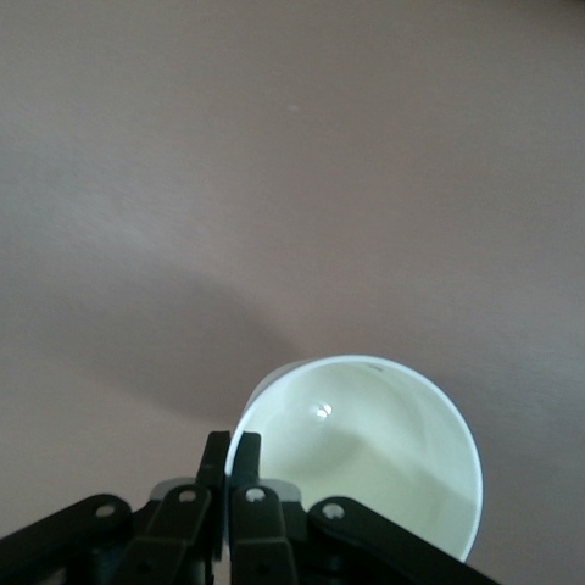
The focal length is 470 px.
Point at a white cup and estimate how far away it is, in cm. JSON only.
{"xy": [357, 427], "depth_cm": 20.1}
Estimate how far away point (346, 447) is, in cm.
20.2
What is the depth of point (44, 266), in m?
0.271
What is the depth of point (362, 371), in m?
0.197
